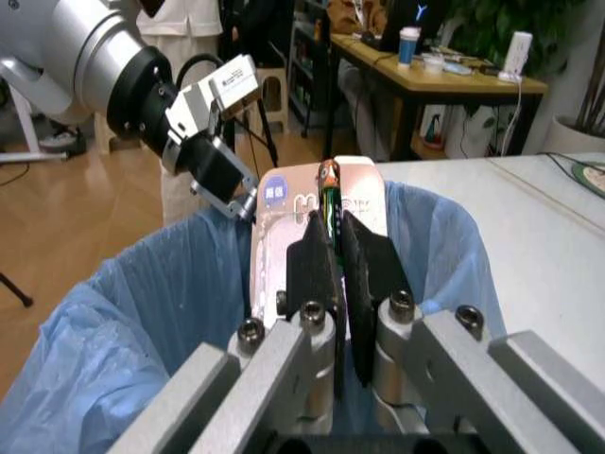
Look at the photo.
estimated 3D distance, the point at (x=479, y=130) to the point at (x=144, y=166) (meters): 2.7
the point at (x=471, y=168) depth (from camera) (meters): 0.6
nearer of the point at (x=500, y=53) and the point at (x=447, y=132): point at (x=500, y=53)
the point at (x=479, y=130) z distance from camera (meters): 2.5
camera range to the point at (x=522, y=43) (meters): 1.4
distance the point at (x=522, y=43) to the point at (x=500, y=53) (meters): 1.0
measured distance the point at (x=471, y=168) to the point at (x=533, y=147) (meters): 2.5
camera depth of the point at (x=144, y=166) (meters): 2.3
